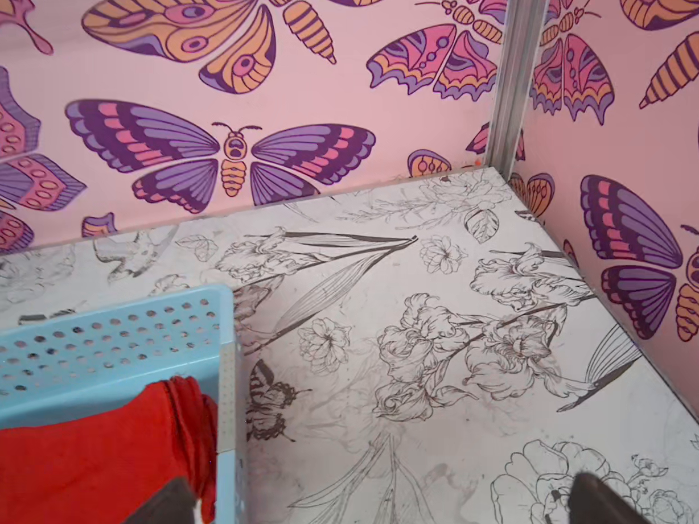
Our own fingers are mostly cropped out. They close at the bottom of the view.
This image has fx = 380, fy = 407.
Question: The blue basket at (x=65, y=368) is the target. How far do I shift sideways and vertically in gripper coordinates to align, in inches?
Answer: 11.3 to the left, then 5.2 down

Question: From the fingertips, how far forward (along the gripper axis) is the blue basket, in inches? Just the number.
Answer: 8.3

